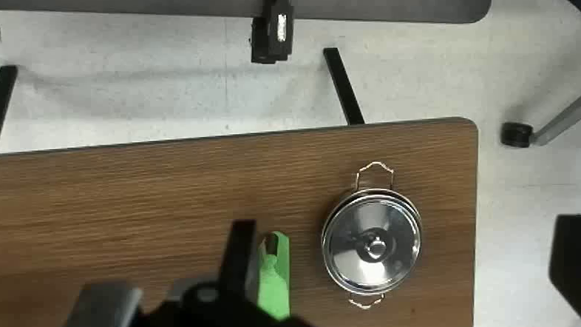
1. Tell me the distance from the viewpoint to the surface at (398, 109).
around 121.5 cm
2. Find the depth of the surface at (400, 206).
around 49.3 cm
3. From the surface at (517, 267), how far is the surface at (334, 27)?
around 75.7 cm
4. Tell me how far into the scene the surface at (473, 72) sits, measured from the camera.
around 122.0 cm
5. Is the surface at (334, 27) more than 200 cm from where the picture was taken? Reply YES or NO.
NO
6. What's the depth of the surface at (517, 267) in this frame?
around 134.4 cm
